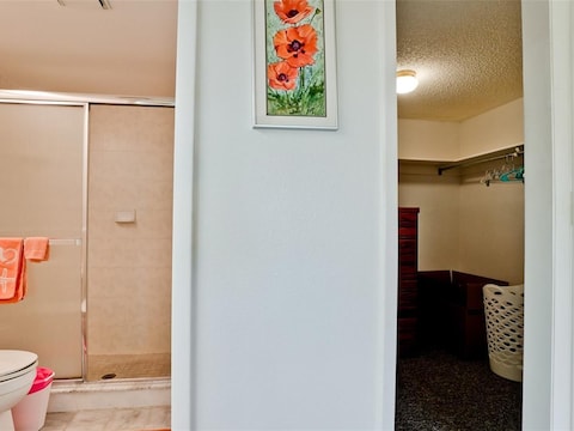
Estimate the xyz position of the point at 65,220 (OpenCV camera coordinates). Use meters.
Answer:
(-1.47, 0.04, 2.42)

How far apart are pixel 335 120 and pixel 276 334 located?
0.72 m

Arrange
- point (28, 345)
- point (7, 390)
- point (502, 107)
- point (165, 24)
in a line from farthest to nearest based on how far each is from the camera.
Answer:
1. point (502, 107)
2. point (28, 345)
3. point (165, 24)
4. point (7, 390)

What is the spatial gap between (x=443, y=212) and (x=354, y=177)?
264 centimetres

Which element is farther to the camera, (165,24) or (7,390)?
(165,24)

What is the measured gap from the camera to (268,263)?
3.83 ft

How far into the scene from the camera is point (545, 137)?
1.18 meters

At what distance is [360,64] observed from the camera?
1.21 metres

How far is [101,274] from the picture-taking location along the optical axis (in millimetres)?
2551

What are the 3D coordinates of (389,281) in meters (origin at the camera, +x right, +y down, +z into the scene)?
(0.34, 0.22, 1.20)

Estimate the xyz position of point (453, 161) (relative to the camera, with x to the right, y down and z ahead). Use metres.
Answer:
(1.55, -0.51, 3.39)

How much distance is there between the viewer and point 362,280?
1.21 meters

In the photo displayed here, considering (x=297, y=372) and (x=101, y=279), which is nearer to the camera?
(x=297, y=372)

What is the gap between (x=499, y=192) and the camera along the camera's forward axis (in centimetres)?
304

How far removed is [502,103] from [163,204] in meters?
2.79

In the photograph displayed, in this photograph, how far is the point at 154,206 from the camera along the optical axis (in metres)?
2.63

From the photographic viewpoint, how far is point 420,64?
7.46ft

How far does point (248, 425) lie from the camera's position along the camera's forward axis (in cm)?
116

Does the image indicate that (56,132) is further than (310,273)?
Yes

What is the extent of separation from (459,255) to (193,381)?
308 cm

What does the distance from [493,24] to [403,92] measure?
74 centimetres

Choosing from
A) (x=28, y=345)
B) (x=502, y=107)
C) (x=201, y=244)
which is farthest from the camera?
(x=502, y=107)

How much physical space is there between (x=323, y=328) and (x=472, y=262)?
106 inches
